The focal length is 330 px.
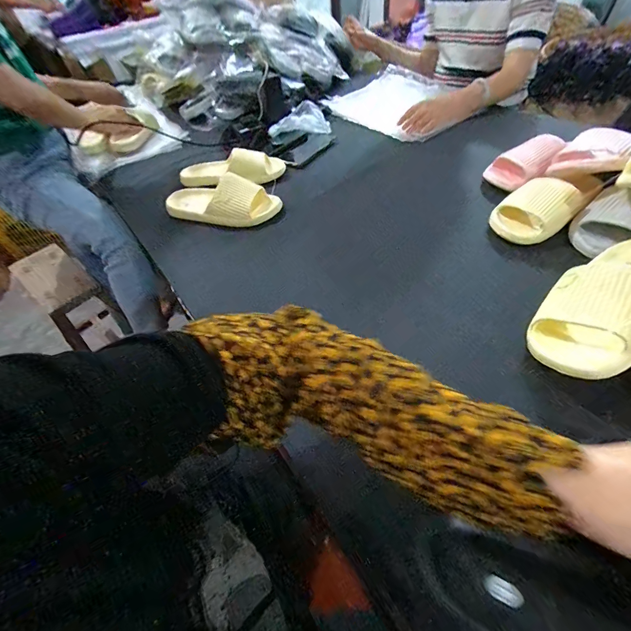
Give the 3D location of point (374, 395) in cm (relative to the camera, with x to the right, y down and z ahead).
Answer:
(4.1, 5.6, 23.0)

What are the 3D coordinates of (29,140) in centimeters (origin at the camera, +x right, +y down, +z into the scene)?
(-75.2, -45.9, 86.5)

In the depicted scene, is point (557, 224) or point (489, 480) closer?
point (489, 480)

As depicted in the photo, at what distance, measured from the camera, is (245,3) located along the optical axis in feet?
3.823

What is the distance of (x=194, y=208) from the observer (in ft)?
2.436

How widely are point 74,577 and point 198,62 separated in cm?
129.1

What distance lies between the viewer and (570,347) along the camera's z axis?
371mm

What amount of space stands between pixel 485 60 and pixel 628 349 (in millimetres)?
1155

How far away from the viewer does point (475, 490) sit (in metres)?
0.211

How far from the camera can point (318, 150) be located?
85.4 cm

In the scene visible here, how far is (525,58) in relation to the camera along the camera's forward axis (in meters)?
0.888

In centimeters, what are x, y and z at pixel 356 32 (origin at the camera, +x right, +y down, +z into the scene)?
(16.2, -113.0, 131.4)

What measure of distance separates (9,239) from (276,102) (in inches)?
79.37

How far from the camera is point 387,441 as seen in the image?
23.6 centimetres

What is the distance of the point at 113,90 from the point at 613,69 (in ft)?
7.728

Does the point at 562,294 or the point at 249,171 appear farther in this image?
the point at 249,171

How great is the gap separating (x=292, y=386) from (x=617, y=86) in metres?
2.421

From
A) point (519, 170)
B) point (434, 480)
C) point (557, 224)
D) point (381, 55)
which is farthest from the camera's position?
point (381, 55)

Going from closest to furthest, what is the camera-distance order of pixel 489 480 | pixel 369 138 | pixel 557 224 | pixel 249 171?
pixel 489 480
pixel 557 224
pixel 249 171
pixel 369 138

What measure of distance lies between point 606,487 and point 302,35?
4.553 feet

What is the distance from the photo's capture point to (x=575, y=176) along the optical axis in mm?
541

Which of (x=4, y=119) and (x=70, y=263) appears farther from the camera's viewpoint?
(x=70, y=263)

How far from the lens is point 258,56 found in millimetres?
1134
